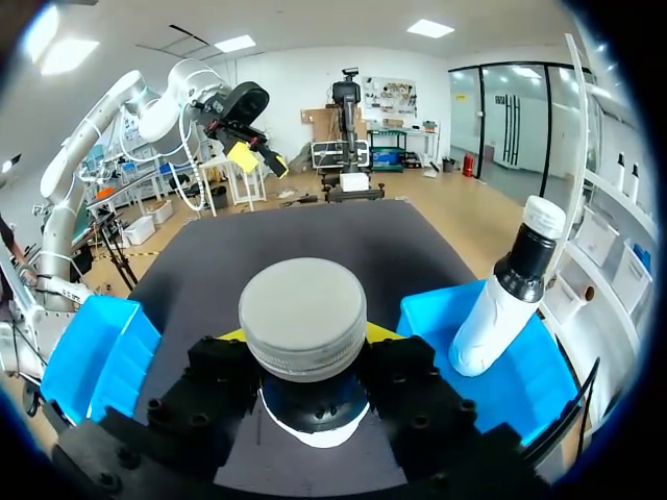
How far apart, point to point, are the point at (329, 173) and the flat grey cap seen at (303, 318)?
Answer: 3.36 m
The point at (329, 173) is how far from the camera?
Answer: 3.23 m
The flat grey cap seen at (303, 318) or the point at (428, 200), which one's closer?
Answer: the flat grey cap seen at (303, 318)
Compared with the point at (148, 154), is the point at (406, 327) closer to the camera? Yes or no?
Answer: yes
